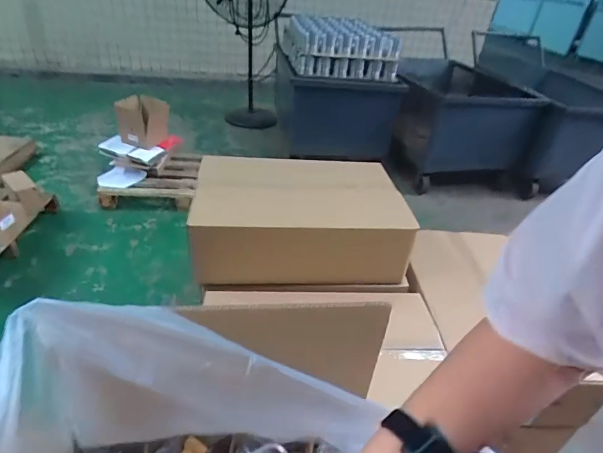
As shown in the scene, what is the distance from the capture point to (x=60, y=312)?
38.1cm

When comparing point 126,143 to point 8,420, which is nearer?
point 8,420

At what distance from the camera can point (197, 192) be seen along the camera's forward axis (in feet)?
3.626

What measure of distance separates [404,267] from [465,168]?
1.464 meters

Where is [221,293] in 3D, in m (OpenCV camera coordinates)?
(-0.206, 0.175, 1.007)

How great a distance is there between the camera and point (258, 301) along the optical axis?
40.39 inches

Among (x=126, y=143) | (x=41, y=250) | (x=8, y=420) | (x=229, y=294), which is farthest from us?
(x=126, y=143)

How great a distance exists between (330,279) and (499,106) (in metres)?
1.735

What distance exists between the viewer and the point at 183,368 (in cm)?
36.9

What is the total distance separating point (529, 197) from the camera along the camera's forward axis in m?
2.360

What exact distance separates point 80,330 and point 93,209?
1.960 m

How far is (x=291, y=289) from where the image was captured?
40.42 inches

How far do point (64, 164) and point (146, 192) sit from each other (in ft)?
2.752

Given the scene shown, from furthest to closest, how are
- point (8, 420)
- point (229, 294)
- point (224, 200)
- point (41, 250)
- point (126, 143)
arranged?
point (126, 143) → point (41, 250) → point (224, 200) → point (229, 294) → point (8, 420)

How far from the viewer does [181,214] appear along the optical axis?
2.147 meters

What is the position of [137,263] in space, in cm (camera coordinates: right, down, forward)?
(-77.5, 17.4, 183.6)

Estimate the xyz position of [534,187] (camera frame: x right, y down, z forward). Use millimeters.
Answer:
(1402, -235, 2333)

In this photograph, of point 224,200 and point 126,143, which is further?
point 126,143

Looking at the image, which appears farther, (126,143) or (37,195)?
(126,143)

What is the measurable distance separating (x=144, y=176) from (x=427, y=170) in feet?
5.314

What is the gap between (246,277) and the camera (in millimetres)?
1013

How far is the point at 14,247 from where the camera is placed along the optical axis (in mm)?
1718

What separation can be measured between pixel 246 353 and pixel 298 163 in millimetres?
916
